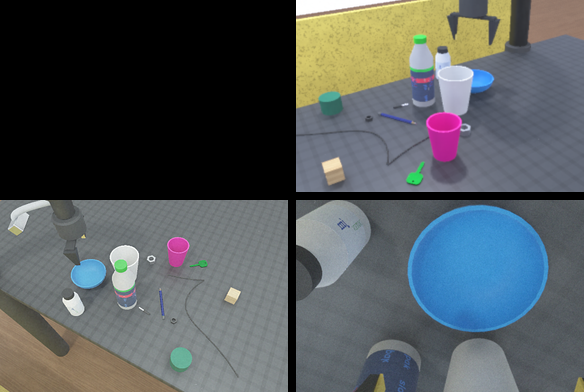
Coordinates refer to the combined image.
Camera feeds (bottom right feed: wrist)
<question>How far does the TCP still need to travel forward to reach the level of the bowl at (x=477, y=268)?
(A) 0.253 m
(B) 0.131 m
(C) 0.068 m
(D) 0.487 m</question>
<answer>B</answer>
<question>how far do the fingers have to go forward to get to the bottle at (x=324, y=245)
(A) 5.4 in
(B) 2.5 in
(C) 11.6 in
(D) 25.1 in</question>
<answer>B</answer>
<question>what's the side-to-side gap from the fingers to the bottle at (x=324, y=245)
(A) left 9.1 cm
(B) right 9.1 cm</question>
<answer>A</answer>
